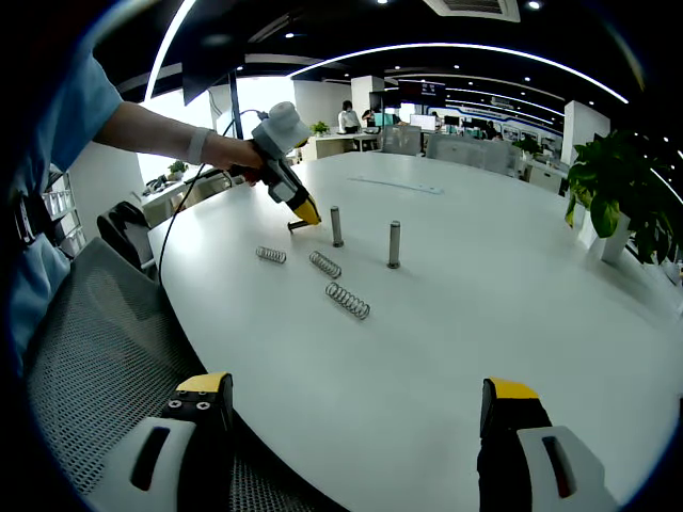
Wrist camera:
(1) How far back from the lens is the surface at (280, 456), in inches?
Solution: Roughly 4.4 inches from the viewpoint.
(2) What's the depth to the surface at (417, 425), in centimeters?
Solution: It's about 12.7 centimeters away.
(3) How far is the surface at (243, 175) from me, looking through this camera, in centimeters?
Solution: 29.4 centimeters or so.
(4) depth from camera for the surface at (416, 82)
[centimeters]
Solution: The depth is 198.2 centimeters.
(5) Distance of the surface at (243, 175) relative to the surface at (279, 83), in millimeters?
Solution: approx 5156 millimeters
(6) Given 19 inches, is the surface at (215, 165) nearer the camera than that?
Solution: Yes.
